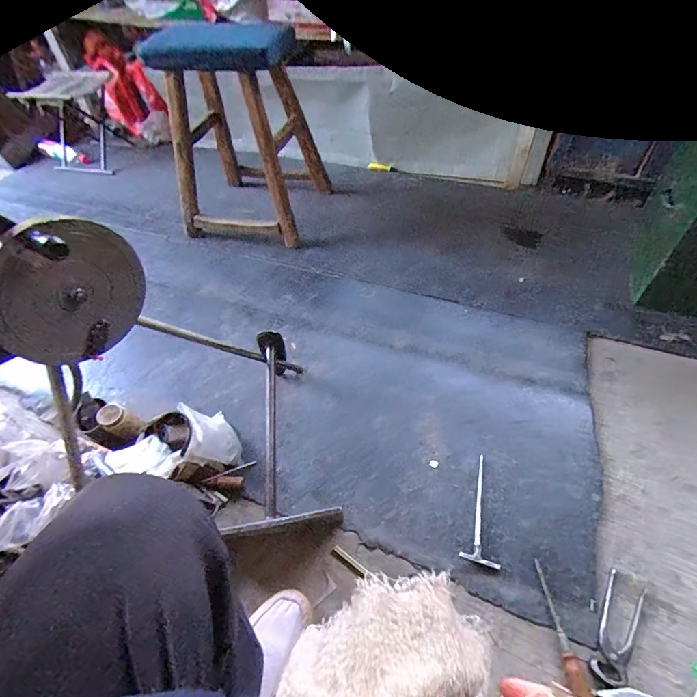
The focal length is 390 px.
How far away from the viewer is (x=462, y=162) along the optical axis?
48.50 inches

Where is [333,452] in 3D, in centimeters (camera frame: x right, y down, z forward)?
(-3.0, 20.1, 75.8)

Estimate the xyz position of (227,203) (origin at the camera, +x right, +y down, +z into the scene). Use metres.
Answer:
(-0.383, -0.459, 1.241)

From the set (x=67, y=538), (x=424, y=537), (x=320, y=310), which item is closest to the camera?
(x=67, y=538)

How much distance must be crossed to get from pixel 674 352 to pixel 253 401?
0.919 m

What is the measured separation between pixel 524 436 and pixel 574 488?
11.8cm

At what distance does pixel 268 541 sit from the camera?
644 millimetres

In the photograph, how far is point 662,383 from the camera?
0.821 meters

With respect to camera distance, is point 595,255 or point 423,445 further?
point 595,255

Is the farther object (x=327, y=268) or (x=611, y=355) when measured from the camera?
(x=327, y=268)

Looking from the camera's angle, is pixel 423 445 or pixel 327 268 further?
pixel 327 268

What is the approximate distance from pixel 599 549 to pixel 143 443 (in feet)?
2.625

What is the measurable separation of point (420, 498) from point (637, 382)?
1.749 ft

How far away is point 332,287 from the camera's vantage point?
104.8cm

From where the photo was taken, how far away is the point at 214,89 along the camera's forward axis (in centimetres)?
101.4

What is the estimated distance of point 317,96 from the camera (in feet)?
3.851

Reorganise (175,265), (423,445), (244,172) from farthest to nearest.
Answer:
(244,172) → (175,265) → (423,445)

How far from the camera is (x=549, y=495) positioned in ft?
2.280

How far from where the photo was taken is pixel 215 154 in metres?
1.135

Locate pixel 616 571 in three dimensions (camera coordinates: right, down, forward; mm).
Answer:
(430, 358, 629)

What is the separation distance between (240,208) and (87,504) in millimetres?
1188

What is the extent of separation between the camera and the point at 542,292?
977 millimetres

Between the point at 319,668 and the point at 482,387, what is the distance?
679 mm
